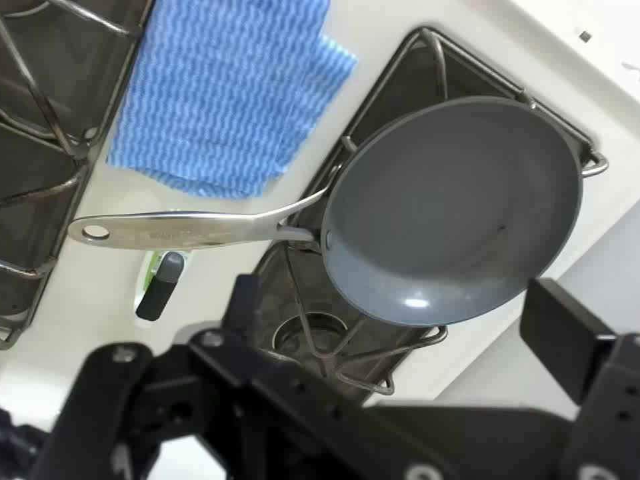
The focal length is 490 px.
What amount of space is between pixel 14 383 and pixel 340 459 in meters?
0.568

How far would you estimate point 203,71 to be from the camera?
364 mm

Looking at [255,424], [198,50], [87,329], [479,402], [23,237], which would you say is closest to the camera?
[255,424]

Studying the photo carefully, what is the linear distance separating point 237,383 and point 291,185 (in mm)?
347

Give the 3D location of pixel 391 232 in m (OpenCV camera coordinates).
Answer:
(0.061, -0.007, 0.426)

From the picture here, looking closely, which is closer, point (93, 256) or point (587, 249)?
point (93, 256)

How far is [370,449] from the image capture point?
74 millimetres

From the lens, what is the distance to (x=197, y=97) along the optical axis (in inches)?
14.72

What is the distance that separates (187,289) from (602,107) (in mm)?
411

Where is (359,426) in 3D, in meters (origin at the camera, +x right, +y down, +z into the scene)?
(0.006, 0.030, 0.080)

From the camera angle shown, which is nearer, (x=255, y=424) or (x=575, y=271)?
(x=255, y=424)

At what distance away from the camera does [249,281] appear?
0.489 ft

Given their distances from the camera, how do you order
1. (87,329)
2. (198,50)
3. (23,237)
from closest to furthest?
(198,50) → (23,237) → (87,329)

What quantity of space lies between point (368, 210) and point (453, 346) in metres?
0.249

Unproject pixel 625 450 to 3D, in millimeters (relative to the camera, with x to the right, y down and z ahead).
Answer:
(46, 32, 76)

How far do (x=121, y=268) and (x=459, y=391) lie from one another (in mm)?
426

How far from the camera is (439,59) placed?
38.6 cm

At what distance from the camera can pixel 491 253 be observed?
444 mm

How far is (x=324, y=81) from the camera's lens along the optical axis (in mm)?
383

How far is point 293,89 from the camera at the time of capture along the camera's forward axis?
1.247ft

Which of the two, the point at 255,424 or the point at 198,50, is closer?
the point at 255,424

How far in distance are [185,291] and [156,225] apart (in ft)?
0.529

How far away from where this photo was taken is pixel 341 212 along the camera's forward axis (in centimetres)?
38.5
